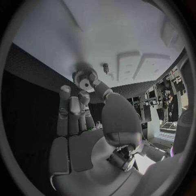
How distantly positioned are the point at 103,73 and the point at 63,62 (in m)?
0.11

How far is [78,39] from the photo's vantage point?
6.9 cm

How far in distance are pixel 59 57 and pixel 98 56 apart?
8.7 centimetres

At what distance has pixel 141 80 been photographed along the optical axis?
20.0 cm

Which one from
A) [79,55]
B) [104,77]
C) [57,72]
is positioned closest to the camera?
[79,55]

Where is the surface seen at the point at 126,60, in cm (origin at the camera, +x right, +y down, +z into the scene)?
(7.0, -6.8, 10.5)

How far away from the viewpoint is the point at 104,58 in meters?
0.11

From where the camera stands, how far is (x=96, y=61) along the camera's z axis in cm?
11.8

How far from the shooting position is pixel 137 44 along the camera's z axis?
2.68 inches

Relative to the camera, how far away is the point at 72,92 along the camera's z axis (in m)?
0.31

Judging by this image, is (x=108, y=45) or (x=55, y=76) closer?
(x=108, y=45)

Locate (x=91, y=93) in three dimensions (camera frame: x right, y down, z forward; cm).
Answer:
(-3.2, -2.1, 35.0)

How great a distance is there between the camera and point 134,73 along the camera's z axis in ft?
0.50

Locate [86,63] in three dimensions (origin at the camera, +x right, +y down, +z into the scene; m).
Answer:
(-0.024, -0.066, 0.123)

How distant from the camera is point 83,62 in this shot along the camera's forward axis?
11.7 centimetres

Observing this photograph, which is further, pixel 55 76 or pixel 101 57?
pixel 55 76

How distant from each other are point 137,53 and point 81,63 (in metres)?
0.13

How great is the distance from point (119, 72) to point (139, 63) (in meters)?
0.06

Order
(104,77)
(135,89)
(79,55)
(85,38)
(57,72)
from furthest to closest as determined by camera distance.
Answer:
(135,89)
(104,77)
(57,72)
(79,55)
(85,38)

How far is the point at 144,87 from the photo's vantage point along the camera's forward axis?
10.90 inches

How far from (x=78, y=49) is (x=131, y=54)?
110 millimetres

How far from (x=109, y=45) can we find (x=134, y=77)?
0.498 feet

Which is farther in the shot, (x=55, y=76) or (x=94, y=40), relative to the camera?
(x=55, y=76)
